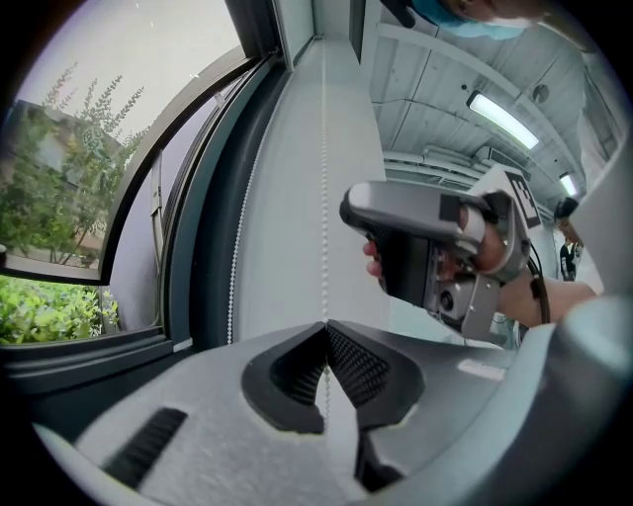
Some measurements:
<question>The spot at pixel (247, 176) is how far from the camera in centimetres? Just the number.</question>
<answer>22.2</answer>
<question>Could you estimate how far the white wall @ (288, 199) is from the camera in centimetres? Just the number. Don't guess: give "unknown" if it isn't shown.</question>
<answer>23.1</answer>
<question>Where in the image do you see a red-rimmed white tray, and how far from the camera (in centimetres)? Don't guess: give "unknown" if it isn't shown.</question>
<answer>unknown</answer>
